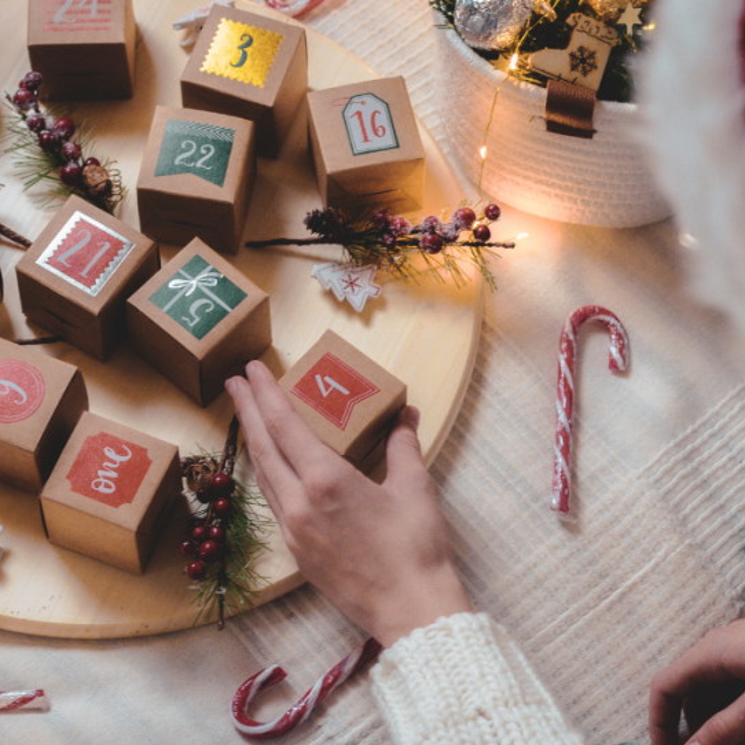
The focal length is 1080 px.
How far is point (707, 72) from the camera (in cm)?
29.8
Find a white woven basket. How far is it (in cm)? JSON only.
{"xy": [542, 153], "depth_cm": 64.0}
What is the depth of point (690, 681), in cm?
55.1
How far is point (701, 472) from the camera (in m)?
0.646
